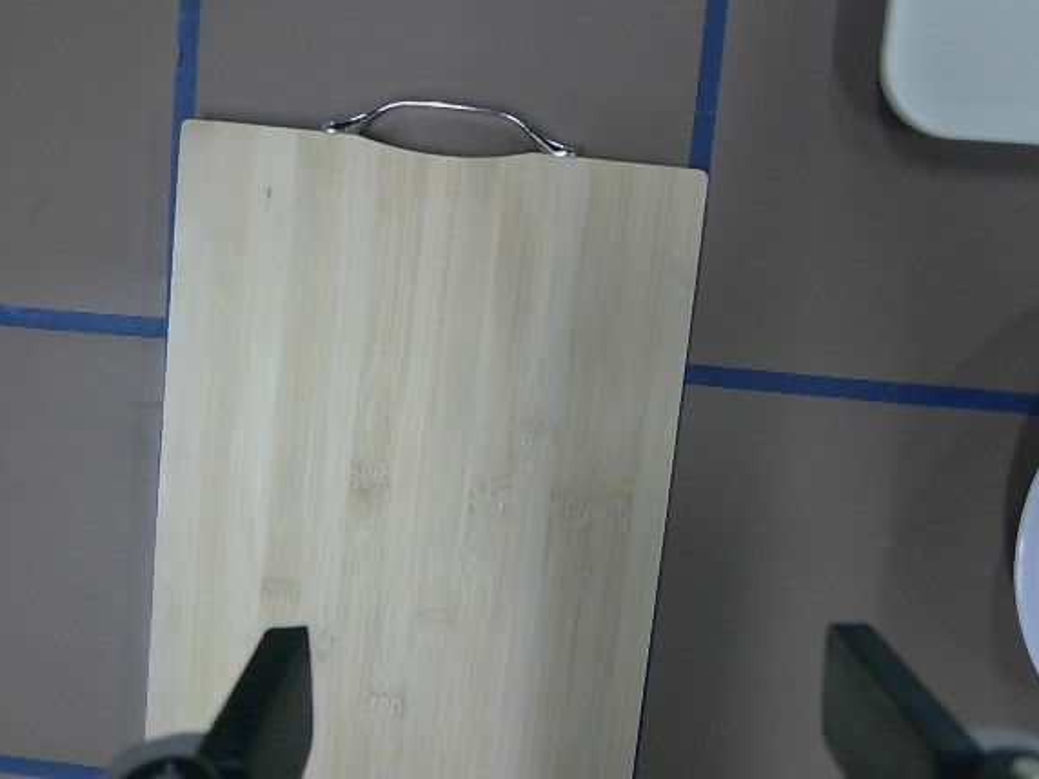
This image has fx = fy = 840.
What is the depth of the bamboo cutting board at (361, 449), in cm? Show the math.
True size ~ 24.2 cm
Opposite edges: (164, 428), (670, 482)
Size in pixels = sqrt((670 - 164)**2 + (482 - 428)**2) = 509 px
Distance = focal length * true size / size in pixels = 840 * 24.2 / 509 = 39.9 cm
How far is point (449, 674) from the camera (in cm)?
41.1
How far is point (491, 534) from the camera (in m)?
0.403
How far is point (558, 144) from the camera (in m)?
0.389
